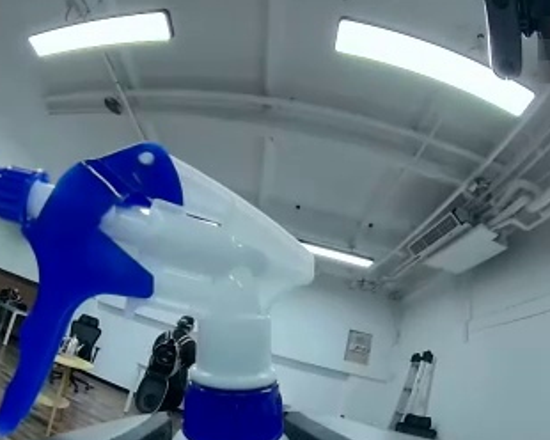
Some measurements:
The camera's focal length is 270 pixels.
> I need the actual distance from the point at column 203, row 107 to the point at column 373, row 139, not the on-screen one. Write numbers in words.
one hundred sixty-seven centimetres
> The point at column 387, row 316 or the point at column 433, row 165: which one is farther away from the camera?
the point at column 387, row 316
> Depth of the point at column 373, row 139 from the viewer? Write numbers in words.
two hundred fifty-eight centimetres
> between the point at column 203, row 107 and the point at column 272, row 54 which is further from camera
the point at column 203, row 107
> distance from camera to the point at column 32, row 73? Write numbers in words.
two hundred twenty-five centimetres
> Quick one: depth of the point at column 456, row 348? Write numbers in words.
two hundred seventy-seven centimetres
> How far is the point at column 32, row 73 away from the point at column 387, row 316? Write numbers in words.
six hundred twenty centimetres
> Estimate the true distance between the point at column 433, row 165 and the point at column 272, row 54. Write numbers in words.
one hundred seventy-four centimetres
